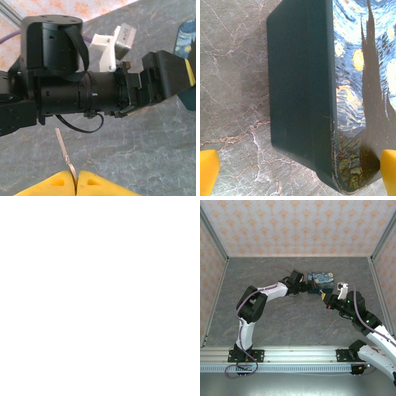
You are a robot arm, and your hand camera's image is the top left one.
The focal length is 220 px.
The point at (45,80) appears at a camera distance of 25.5 cm.
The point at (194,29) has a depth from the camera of 34.4 cm.
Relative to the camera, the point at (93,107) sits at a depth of 28.3 cm.
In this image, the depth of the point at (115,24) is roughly 62.2 cm.
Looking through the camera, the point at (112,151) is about 41.1 cm away.
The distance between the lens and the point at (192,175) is 31.2 cm.
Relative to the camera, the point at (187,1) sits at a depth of 49.6 cm.
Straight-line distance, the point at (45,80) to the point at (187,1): 40.3 cm.
